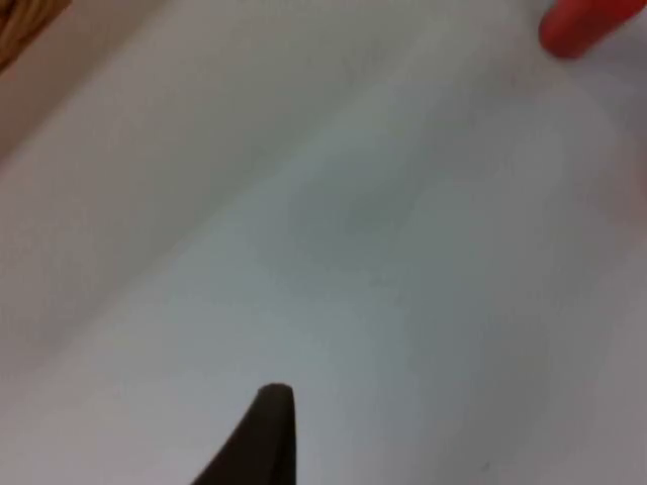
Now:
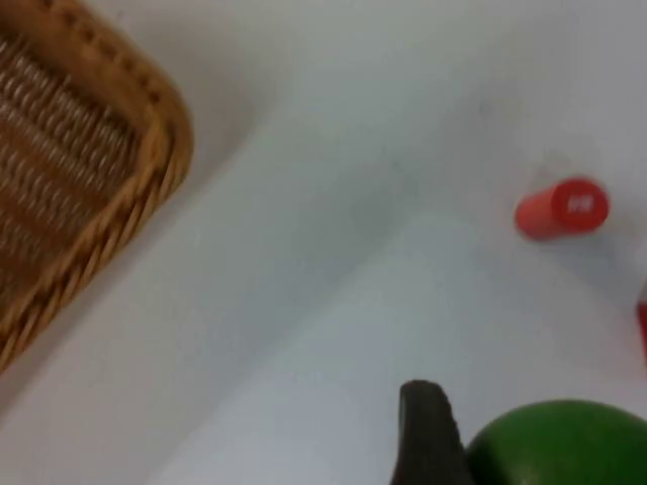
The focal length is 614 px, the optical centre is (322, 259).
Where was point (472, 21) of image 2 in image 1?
out of view
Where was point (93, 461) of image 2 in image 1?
[39, 278]
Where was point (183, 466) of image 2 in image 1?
[140, 290]
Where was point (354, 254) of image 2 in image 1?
[346, 72]
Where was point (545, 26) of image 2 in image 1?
out of view
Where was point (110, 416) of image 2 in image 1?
[60, 231]
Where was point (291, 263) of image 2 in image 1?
[274, 76]
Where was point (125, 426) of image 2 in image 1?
[77, 243]
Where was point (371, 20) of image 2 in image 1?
out of view
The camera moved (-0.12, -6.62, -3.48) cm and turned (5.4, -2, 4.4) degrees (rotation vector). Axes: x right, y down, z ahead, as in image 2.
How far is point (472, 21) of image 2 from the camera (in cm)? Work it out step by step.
In image 1: out of view, so can't triangulate
Depth by eye ≈ 38.5 cm
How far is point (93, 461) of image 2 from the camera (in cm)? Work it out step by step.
In image 1: (39, 278)
Lens distortion: small
With the camera's turn undone = (39, 278) rotated by (-5.4, 2, -4.4) degrees = (67, 356)
Shift in y = 356 − 461 = -105 px
Pixels from centre = 356 − 259 = 97 px
Depth = (focal length × move down − pixels from centre × move ahead) ÷ shift = (614 × (-6.62) − 97 × (-3.48)) ÷ (-105) = (-4064.68 − (-337.56)) ÷ (-105) = -3727.12 ÷ (-105) = 35.5 cm
